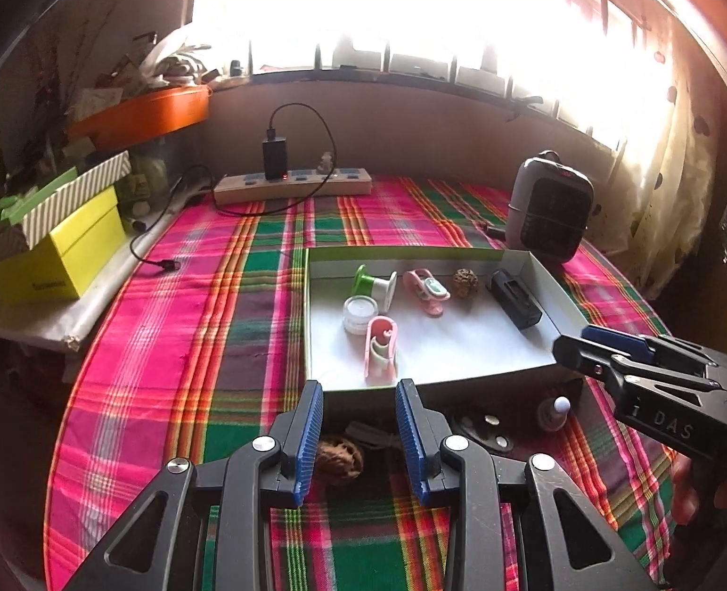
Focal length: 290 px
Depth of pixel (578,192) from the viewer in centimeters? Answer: ~27.7 cm
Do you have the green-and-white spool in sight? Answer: yes
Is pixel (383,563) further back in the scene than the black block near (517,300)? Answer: no
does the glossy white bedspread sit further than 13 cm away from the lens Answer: not in the image
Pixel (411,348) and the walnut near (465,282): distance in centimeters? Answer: ~8.4 cm
